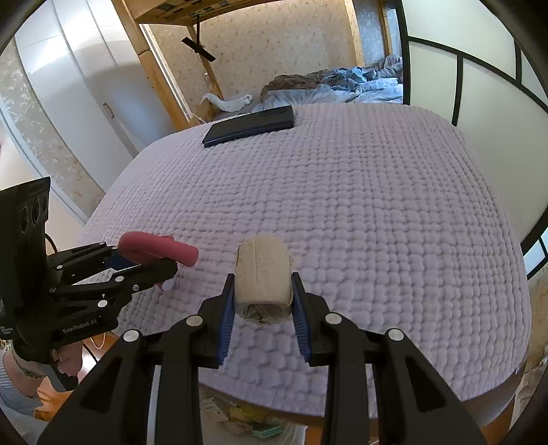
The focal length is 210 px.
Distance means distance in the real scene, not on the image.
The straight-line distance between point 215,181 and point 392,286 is 8.9 in.
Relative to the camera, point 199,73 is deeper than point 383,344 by 65.3 in.
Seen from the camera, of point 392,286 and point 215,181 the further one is point 215,181.
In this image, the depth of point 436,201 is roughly 5.9 in.
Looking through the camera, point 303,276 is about 6.1 in away.
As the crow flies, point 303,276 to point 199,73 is 96.1 in.
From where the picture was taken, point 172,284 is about 7.0 in away.
